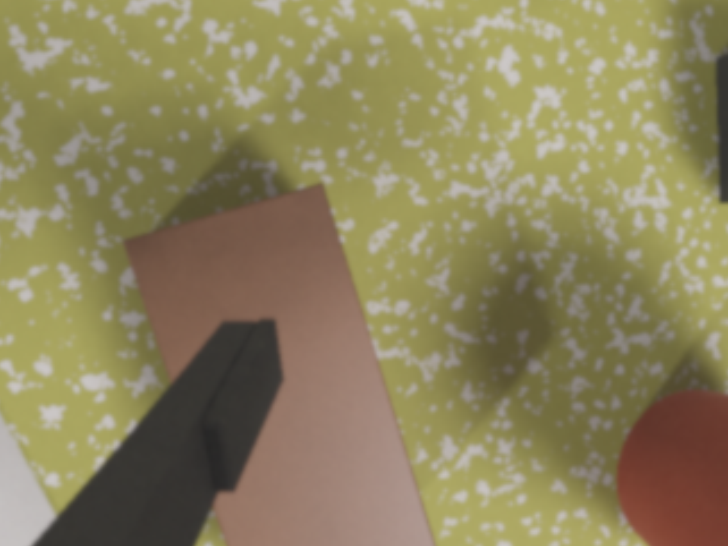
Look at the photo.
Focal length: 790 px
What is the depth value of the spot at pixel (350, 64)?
19.2 cm

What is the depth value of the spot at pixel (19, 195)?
18.3 cm

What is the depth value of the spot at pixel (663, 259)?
20.9 cm

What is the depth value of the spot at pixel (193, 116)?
18.8 cm

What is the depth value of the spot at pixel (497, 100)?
19.9 cm

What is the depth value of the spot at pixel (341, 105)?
19.3 cm

